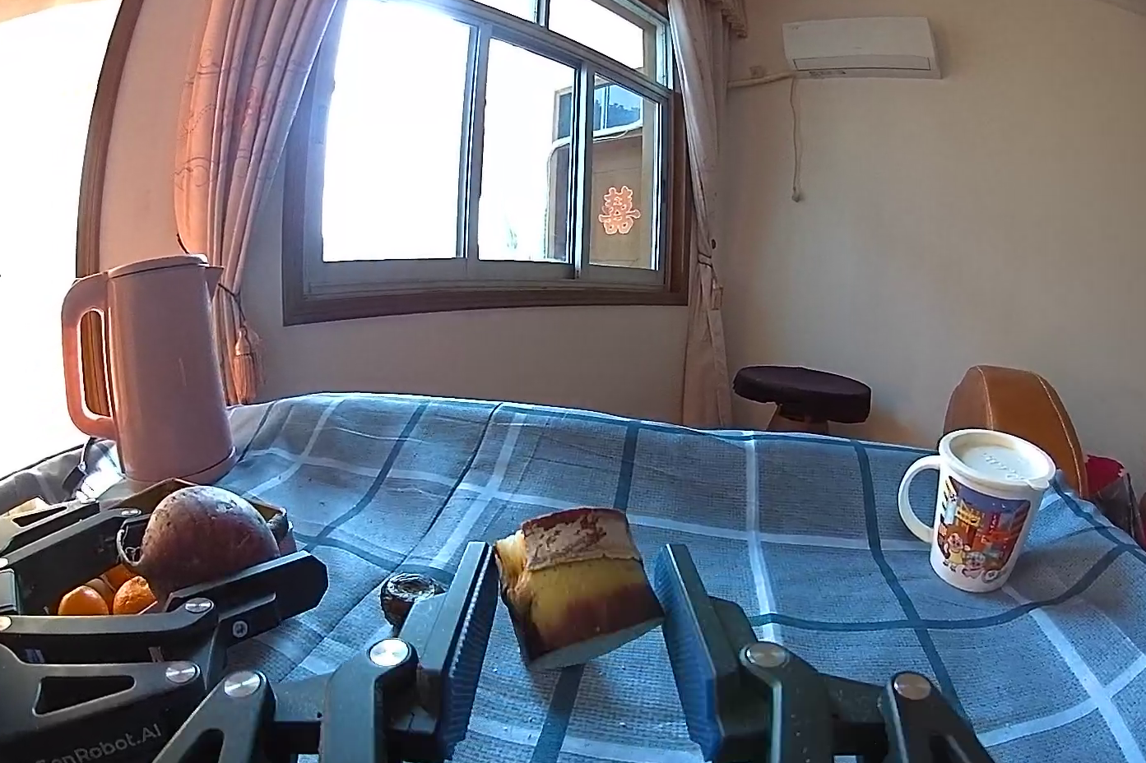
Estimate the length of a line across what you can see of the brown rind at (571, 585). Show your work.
Actual size ≈ 2.9 cm
Endpoints: (511, 608), (641, 559)
Size in the image = sqrt((641 - 511)^2 + (608 - 559)^2) = 139 px
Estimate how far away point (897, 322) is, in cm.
193.6
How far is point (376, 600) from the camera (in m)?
0.274
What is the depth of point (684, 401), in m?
2.479
